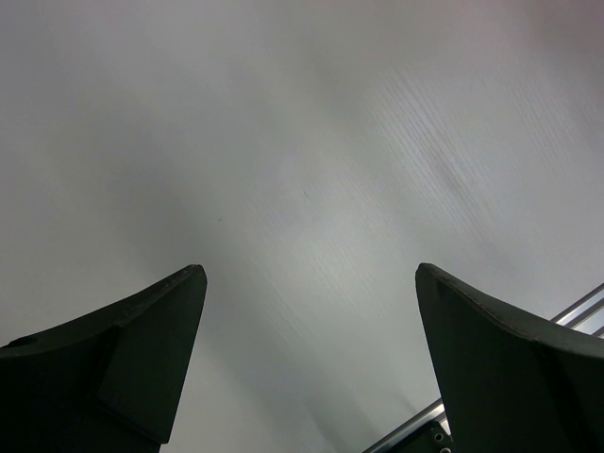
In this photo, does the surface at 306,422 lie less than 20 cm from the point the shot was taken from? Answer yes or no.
No.

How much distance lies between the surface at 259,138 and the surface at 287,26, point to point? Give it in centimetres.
10.3 cm

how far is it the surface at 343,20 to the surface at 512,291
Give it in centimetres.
Approximately 32.8 cm.

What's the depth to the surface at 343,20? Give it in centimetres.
It's 33.6 cm away.

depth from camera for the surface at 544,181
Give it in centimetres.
That's 38.1 cm.

